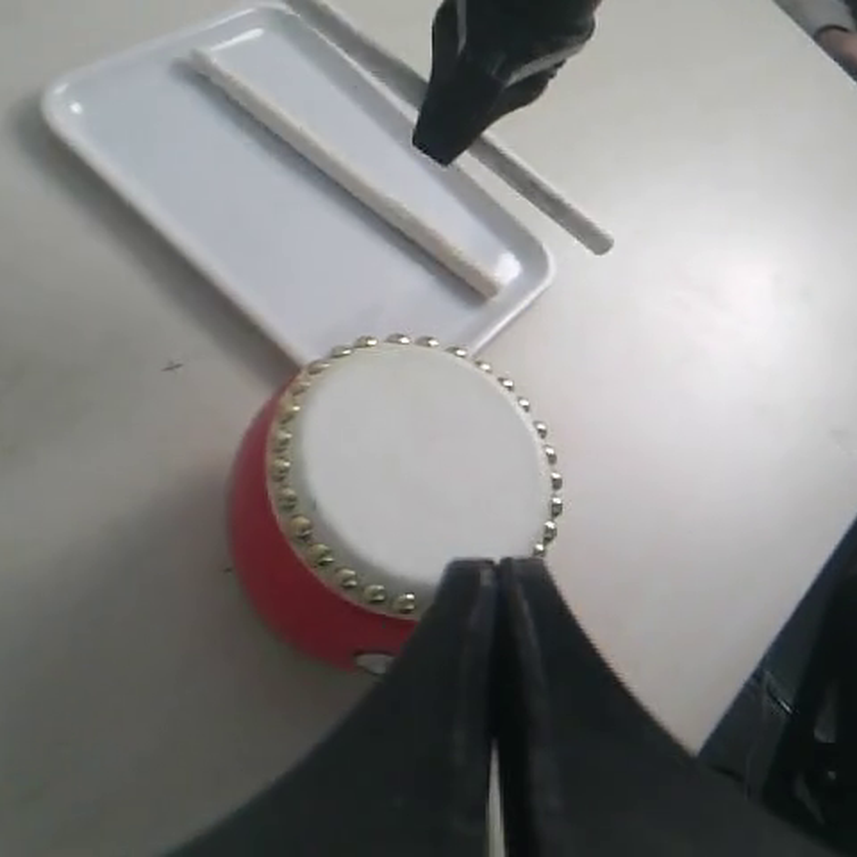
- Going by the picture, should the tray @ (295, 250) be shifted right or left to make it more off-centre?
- Left.
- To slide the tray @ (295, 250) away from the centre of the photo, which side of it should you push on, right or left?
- Right.
